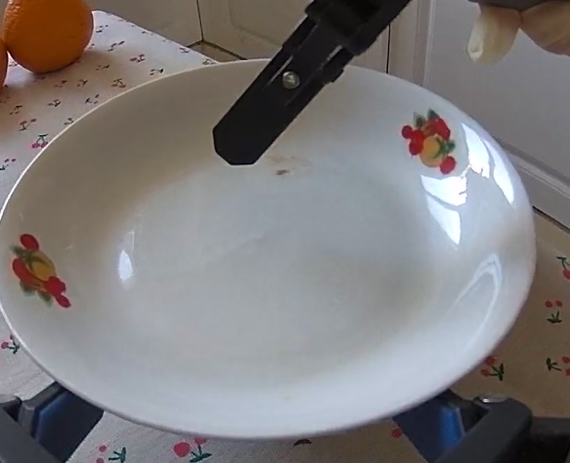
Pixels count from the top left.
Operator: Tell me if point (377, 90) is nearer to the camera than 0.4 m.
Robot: Yes
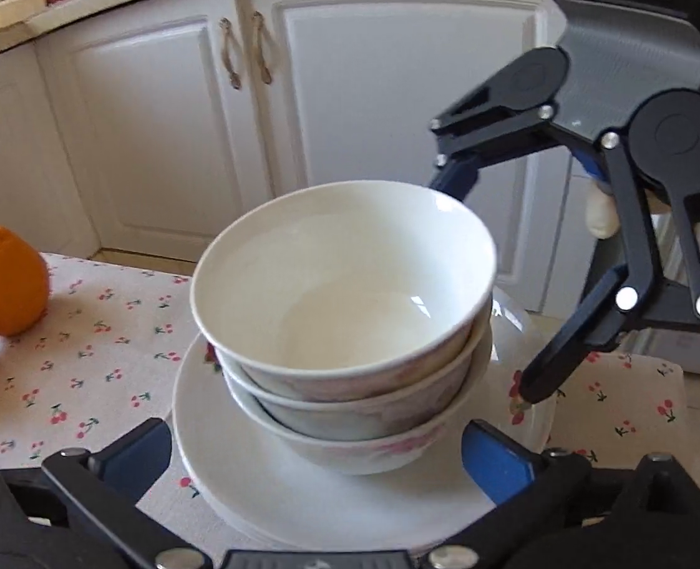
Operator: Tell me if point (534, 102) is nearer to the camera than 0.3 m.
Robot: Yes
